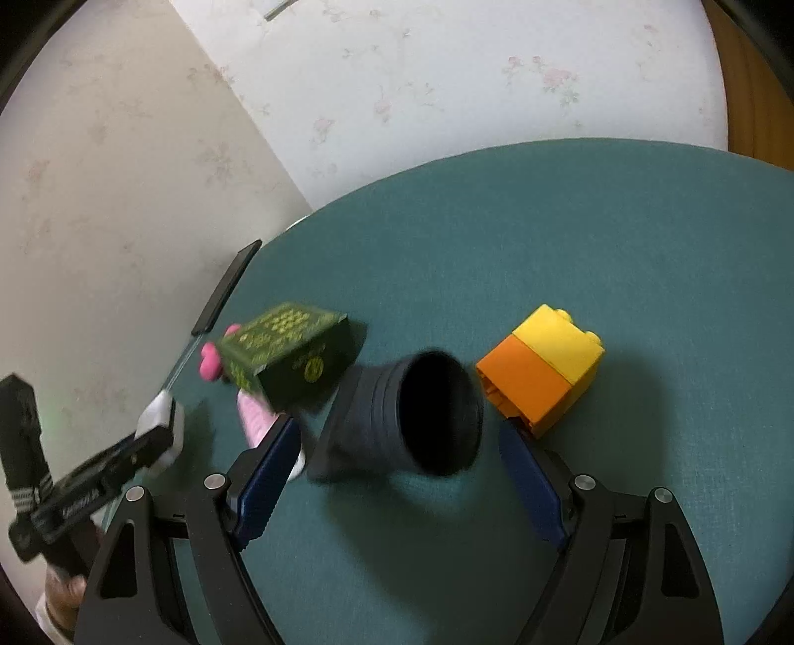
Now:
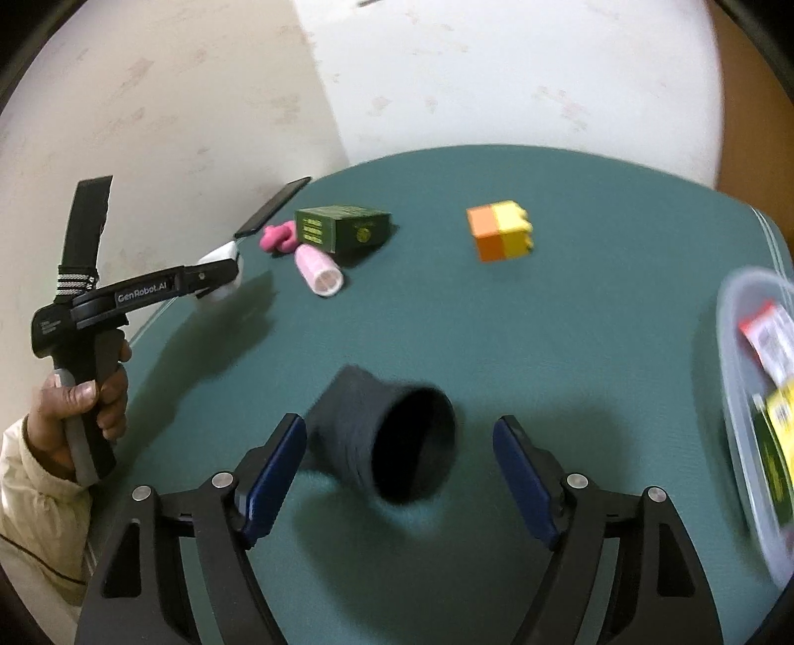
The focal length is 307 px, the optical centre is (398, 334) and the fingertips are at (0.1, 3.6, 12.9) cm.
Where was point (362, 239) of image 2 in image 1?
[312, 376]
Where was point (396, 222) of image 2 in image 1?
[364, 317]
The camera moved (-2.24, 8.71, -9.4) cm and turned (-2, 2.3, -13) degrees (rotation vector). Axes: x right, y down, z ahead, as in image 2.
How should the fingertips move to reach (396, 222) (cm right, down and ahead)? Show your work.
In image 1: (364, 317)
Lens distortion: too large to triangulate
Depth ≈ 28.6 cm
Right of the camera ≈ -0.1 cm
Down from the camera ≈ -11.0 cm
Offset = (right, down, depth) - fingertips = (-0.1, -11.0, 28.6) - (0.1, 3.6, 12.9) = (-0.2, -14.6, 15.7) cm
Between the fingers? no
